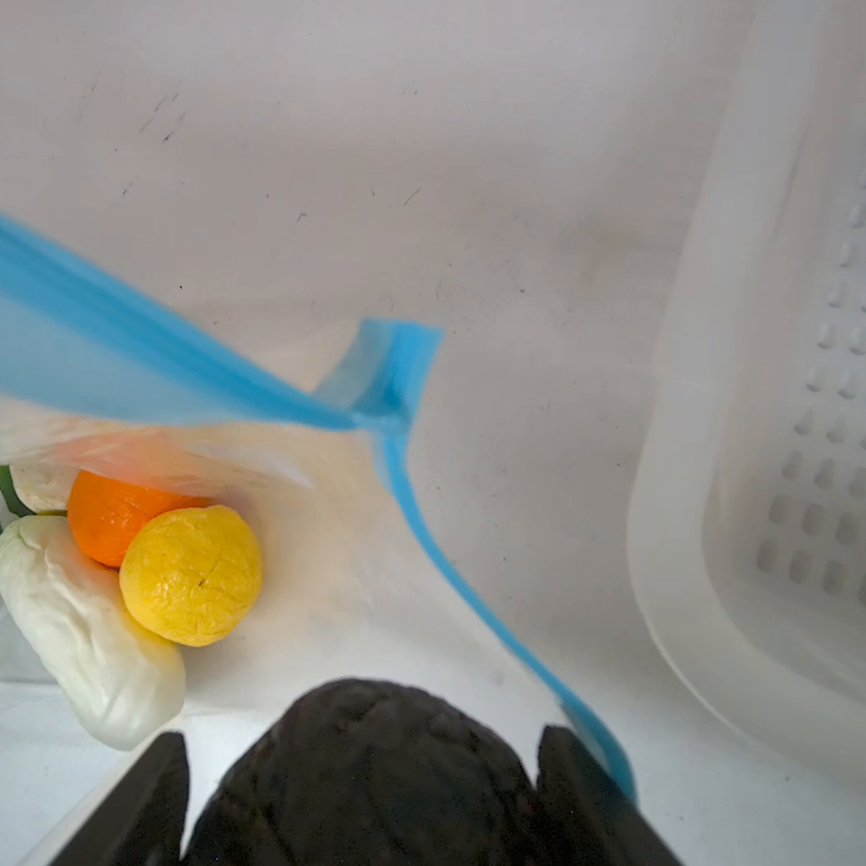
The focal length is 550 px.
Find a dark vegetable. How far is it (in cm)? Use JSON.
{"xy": [367, 839], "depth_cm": 7.3}
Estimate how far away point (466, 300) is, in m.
0.257
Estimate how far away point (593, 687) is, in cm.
20.1
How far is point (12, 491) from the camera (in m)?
0.278
